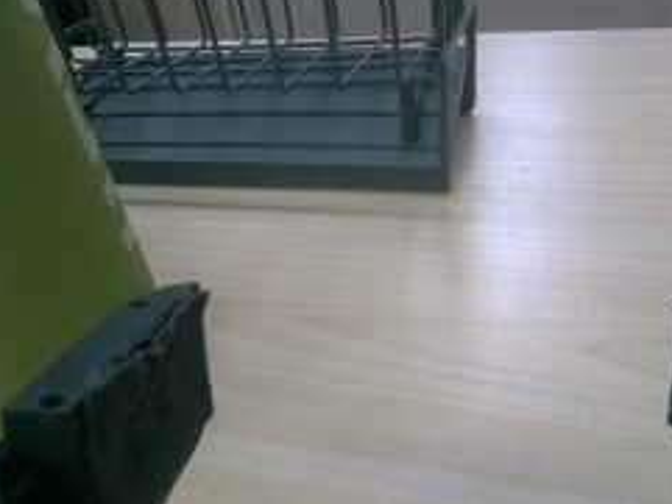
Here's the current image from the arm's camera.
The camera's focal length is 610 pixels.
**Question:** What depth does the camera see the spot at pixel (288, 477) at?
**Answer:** 16.0 cm.

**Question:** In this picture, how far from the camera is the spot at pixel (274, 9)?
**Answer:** 167.9 cm.

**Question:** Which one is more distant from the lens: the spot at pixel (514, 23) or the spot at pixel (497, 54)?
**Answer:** The spot at pixel (514, 23).

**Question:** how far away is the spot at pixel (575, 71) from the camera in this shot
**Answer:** 38.2 cm.

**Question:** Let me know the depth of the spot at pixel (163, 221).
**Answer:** 28.6 cm.

